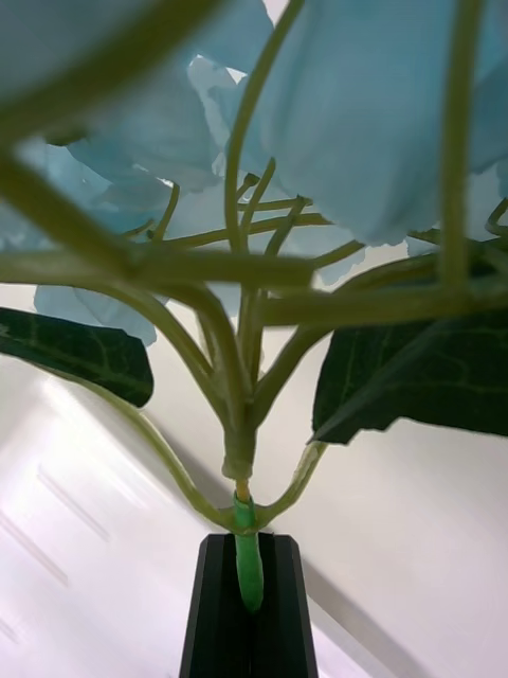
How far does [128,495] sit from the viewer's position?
1.044ft

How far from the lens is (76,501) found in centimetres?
32.0

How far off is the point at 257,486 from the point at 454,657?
0.20 meters

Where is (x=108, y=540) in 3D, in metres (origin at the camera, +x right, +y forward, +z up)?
(-0.111, 0.319, -0.156)

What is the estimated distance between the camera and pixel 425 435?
30.9 centimetres

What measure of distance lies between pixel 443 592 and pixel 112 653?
0.26 m

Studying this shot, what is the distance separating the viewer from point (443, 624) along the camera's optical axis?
309 mm

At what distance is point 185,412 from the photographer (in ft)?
1.05

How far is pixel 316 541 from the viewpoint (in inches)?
12.38

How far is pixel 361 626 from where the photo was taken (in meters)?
0.31

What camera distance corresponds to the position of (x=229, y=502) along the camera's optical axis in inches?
12.49

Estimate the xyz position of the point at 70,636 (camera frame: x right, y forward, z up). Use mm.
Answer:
(-142, 322, -233)

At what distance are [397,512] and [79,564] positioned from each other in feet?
0.81

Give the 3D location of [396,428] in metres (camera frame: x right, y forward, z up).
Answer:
(0.108, 0.311, -0.067)

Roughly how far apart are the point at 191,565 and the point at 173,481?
0.07 m

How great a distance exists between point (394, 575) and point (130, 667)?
0.709 feet

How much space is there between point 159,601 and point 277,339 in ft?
0.73

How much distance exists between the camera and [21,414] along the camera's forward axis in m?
0.32
